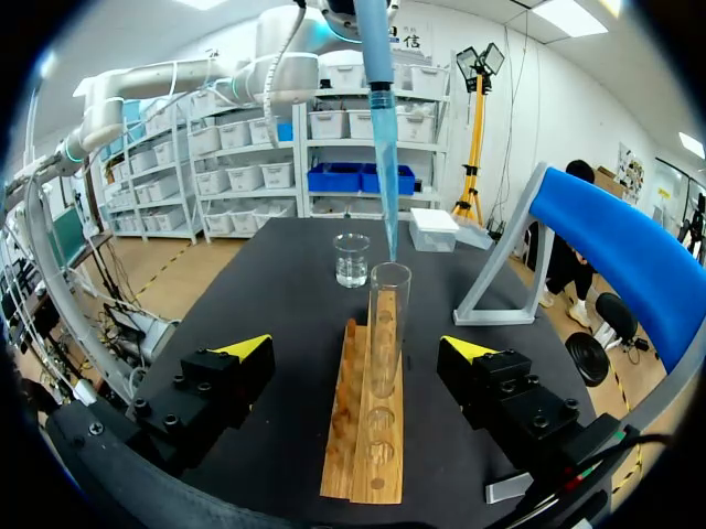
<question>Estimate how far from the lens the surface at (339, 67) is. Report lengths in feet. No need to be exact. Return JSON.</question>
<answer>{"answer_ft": 4}</answer>
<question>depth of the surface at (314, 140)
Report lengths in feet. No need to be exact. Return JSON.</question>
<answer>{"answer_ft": 5}</answer>
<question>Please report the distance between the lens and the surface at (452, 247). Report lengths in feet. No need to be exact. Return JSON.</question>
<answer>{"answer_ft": 2}</answer>
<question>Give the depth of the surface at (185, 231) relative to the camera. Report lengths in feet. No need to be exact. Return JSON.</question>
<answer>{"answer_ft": 7}</answer>
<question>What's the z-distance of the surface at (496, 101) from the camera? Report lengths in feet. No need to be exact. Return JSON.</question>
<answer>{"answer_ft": 5}</answer>
